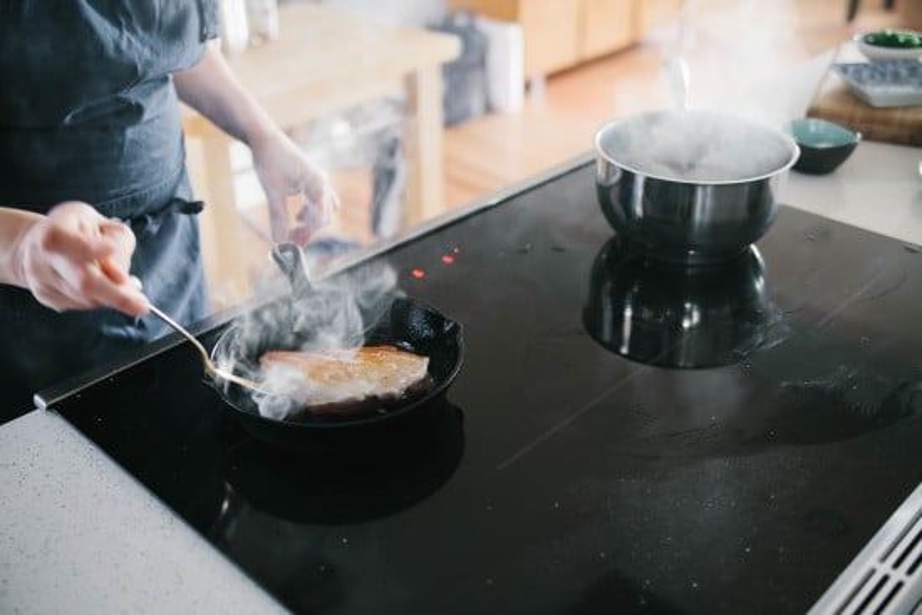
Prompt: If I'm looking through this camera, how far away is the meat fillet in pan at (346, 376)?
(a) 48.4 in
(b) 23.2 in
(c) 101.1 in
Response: (a)

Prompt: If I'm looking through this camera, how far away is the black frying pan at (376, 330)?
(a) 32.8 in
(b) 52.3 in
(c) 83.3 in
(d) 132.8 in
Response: (b)

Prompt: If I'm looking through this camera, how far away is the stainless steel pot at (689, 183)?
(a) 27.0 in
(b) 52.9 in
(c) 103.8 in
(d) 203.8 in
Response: (b)

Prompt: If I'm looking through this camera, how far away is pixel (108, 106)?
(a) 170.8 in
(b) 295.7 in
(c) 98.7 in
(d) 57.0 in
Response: (d)

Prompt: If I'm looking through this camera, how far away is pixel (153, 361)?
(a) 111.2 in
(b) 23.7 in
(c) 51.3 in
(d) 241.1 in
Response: (c)

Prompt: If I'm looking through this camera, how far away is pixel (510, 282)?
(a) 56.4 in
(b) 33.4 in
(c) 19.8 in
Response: (a)

